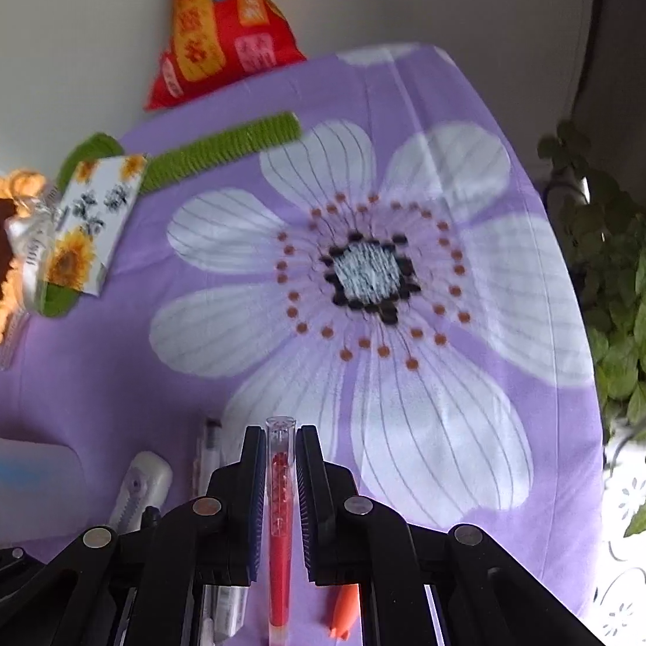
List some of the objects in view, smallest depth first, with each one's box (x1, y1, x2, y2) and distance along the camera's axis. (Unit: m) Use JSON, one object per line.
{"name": "orange marker", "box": [329, 584, 360, 640], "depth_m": 0.131}
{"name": "sunflower card", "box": [46, 154, 147, 295], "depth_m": 0.232}

